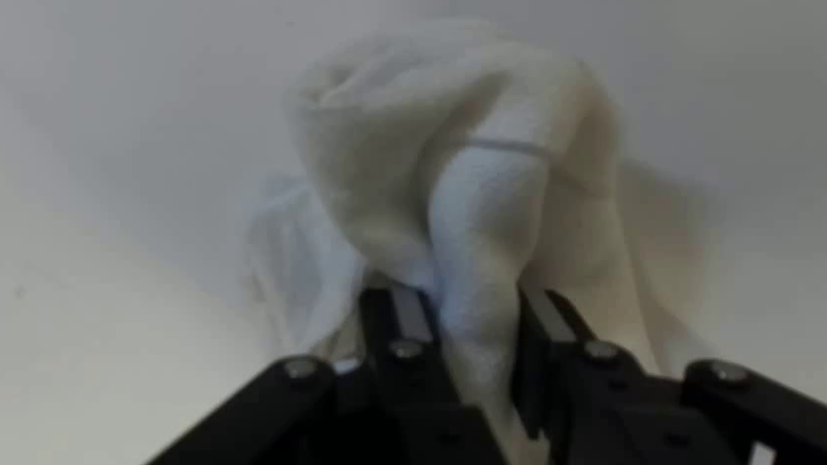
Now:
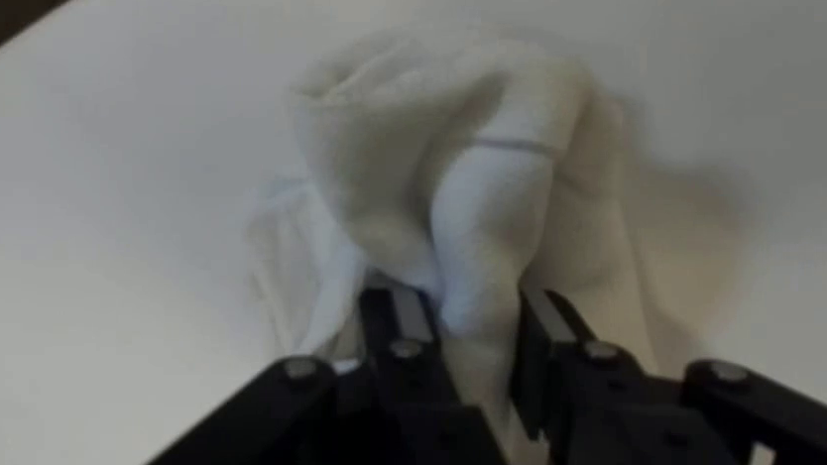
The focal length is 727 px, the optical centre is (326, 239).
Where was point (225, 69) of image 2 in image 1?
out of view
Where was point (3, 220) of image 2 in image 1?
[52, 61]
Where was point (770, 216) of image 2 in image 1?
out of view
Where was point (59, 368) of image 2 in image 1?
[100, 229]
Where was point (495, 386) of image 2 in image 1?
moved
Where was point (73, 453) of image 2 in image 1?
[107, 322]
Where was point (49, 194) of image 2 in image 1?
[107, 36]
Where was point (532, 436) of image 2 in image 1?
on the gripper
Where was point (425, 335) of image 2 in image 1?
on the gripper
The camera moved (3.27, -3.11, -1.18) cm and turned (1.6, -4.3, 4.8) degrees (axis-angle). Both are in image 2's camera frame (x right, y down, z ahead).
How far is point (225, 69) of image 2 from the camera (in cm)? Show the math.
In image 1: out of view, so can't triangulate
Estimated depth ≈ 19.5 cm
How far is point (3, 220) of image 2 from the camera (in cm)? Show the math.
In image 1: (52, 61)
Lens distortion: small
Without the rotation = (52, 61) rotated by (-1.6, 4.3, -4.8) degrees = (102, 107)
Disparity in y = 107 - 220 = -113 px
Pixels from centre = 107 - 239 = -132 px
Depth = (focal length * move down - pixels from centre * move ahead) / disparity = (727 * (-3.11) - (-132) * (-1.18)) / (-113) = (-2260.97 - 155.76) / (-113) = -2416.73 / (-113) = 21.4 cm
